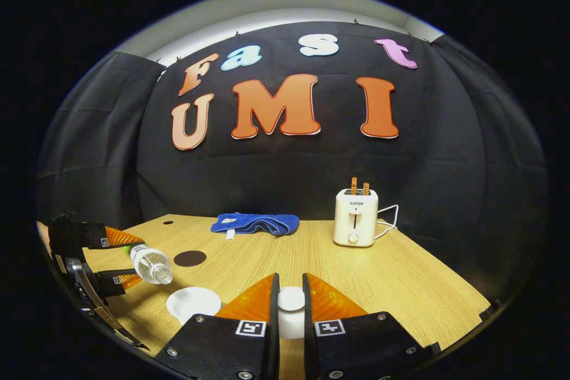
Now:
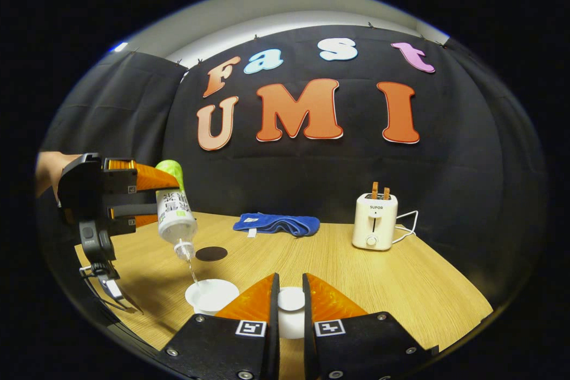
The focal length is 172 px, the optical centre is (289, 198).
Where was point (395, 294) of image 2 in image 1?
[383, 292]
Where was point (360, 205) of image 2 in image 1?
[339, 202]
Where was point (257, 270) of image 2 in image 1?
[238, 273]
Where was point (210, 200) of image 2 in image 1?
[185, 201]
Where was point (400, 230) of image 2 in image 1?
[382, 225]
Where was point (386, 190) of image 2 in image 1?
[366, 185]
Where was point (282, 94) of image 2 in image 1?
[258, 90]
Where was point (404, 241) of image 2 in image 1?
[386, 236]
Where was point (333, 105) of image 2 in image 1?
[310, 101]
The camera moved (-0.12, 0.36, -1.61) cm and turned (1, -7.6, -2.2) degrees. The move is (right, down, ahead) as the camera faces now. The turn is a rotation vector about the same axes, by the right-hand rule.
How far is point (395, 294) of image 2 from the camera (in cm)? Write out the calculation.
Same point in image 1: (383, 292)
Lens distortion: too large to triangulate
Depth ≈ 21.9 cm
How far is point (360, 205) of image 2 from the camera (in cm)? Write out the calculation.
Same point in image 1: (339, 202)
Lens distortion: small
Without the rotation = (339, 202) rotated by (-1, 7.6, 2.2) degrees = (365, 208)
Parallax in x = 365 - 360 = 5 px, too small to triangulate
Depth ≈ 43.2 cm
